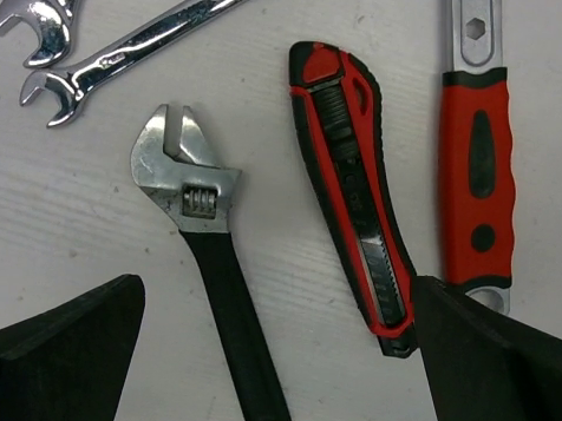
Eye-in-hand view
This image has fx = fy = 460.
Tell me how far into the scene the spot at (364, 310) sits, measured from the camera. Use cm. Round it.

The depth is 23 centimetres.

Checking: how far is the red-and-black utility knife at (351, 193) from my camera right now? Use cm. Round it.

Depth: 21 centimetres.

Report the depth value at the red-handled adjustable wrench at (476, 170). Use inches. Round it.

The red-handled adjustable wrench at (476, 170) sits about 8 inches away.

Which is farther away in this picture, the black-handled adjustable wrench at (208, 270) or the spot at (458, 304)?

Farther: the black-handled adjustable wrench at (208, 270)

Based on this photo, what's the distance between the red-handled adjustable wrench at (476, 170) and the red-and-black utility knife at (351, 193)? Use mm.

Estimated: 60 millimetres.

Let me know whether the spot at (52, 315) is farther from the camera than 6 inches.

No.

